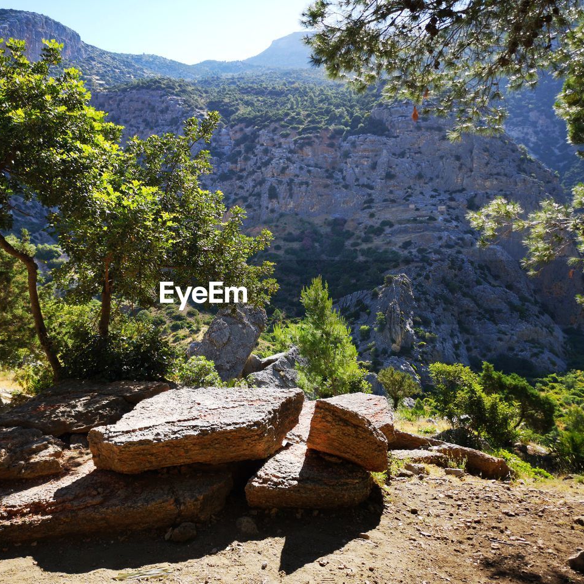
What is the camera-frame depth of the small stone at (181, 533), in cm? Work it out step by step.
Opposite edges: (165, 534), (196, 534)
True span across the line of sight ≈ 30.9 cm
Span in pixels = 196 - 165 = 31 px
Focal length ≈ 390 px
Depth = focal length * true span / span in pixels = 390 * 30.9 / 31 = 388.7 cm
